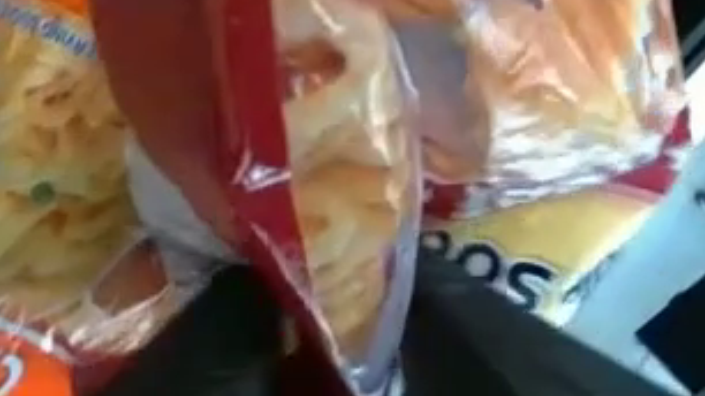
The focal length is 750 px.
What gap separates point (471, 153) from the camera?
93 millimetres

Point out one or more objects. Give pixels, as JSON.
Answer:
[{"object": "red packet", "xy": [238, 42]}]

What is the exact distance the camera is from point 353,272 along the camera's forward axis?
87 millimetres

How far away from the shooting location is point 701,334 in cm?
43.7

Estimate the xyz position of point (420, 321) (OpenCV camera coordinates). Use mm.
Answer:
(8, 14, 89)

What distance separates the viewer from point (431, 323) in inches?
3.38

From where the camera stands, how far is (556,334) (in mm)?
77

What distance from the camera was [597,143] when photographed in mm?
99

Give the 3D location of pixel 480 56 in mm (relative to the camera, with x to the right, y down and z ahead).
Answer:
(14, -16, 86)

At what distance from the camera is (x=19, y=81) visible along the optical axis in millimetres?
85

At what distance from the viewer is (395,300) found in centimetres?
9.1
